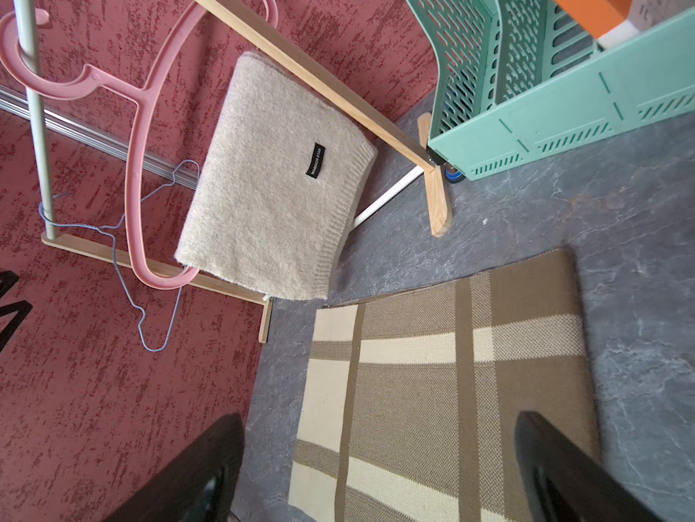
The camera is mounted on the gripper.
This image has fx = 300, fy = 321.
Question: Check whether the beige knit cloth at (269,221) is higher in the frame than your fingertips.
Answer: yes

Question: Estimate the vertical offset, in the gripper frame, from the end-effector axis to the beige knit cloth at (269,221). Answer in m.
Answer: 0.053 m down

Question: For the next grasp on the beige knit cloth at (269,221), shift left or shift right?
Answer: left

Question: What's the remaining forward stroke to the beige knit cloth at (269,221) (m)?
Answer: 0.339 m

